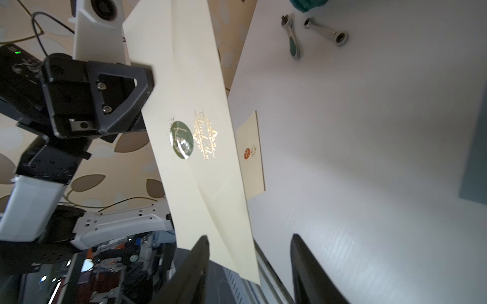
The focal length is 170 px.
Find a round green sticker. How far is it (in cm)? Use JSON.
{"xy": [181, 136], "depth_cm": 14.6}
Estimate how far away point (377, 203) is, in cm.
20.8
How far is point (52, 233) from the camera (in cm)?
35.7
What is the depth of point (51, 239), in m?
0.354
